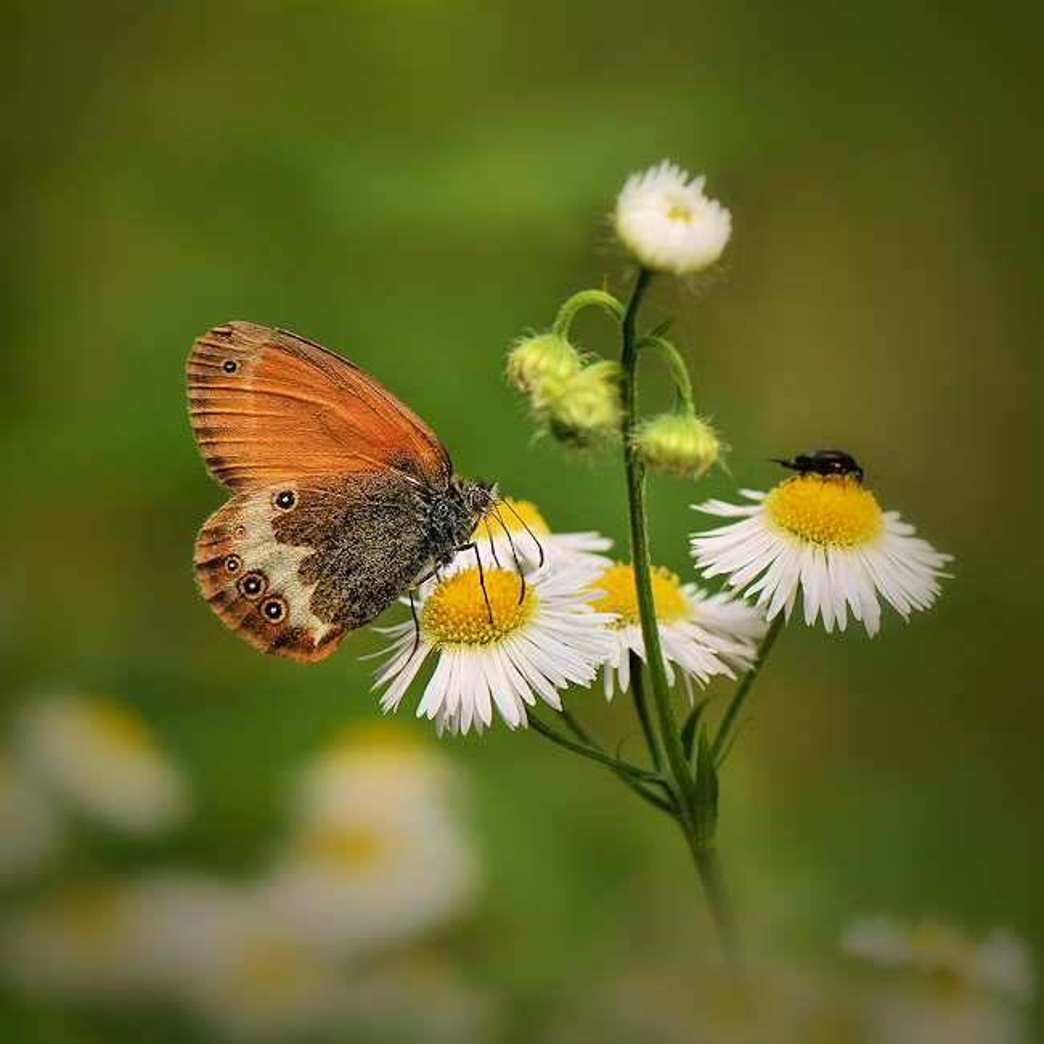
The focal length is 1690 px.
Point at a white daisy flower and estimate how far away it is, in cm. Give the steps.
Location: (821, 553)
Opposite edges: (693, 537), (943, 575)
Span in pixels = √((943 − 693)² + (575 − 537)²) = 253 px
True span ≈ 1.6 cm
Distance from the camera = focal length × true span / span in pixels = 1690 × 1.6 / 253 = 10.7 cm
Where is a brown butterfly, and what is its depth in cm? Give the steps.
Location: (317, 490)
Opposite edges: (243, 323), (371, 619)
Span in pixels = √((371 − 243)² + (619 − 323)²) = 322 px
True span ≈ 2.3 cm
Distance from the camera = focal length × true span / span in pixels = 1690 × 2.3 / 322 = 12.1 cm
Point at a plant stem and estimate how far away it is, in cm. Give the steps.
Location: (654, 649)
Opposite edges: (640, 273), (736, 972)
Span in pixels = √((736 − 640)² + (972 − 273)²) = 706 px
True span ≈ 3.9 cm
Distance from the camera = focal length × true span / span in pixels = 1690 × 3.9 / 706 = 9.3 cm
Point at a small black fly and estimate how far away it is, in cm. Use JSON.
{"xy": [823, 463], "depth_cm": 10.7}
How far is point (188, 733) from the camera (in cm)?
13.2
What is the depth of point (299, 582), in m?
0.118
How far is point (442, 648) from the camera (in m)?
0.107
